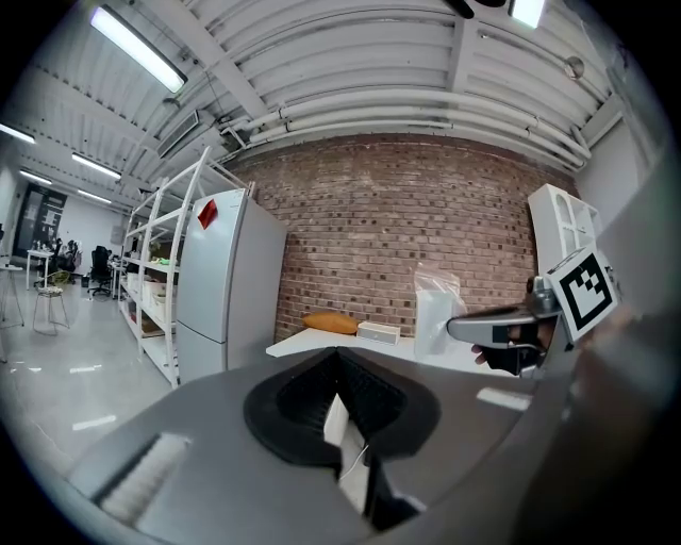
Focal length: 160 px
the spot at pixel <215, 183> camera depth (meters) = 1.16
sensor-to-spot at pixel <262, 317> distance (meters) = 1.04
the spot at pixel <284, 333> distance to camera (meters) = 1.25
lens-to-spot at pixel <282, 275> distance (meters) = 1.31
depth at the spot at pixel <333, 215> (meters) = 1.27
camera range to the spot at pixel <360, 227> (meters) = 1.21
